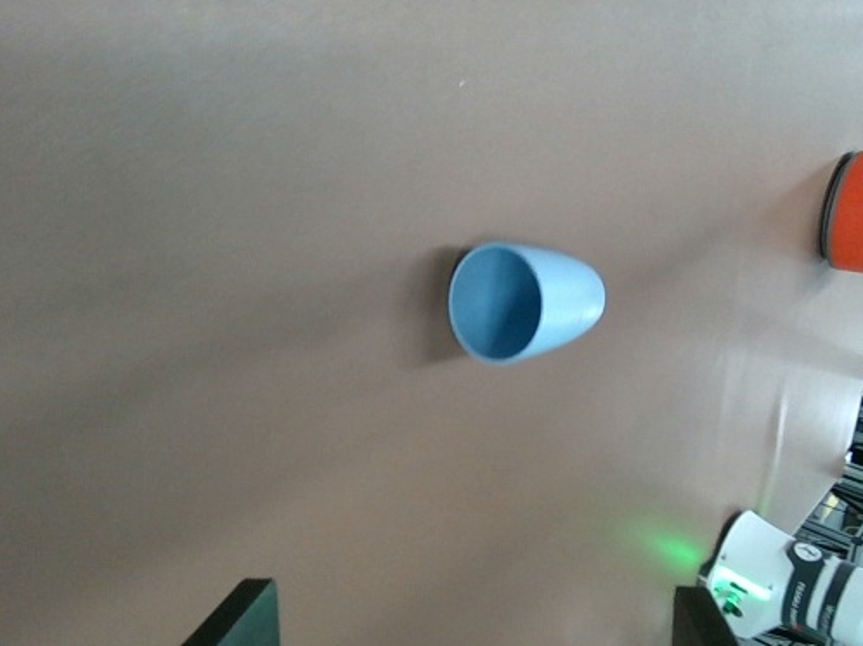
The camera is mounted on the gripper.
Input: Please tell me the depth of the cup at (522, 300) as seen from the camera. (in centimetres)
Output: 47.1 cm.
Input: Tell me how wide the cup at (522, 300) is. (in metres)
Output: 0.070 m.
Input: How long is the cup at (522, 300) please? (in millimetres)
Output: 114 mm.
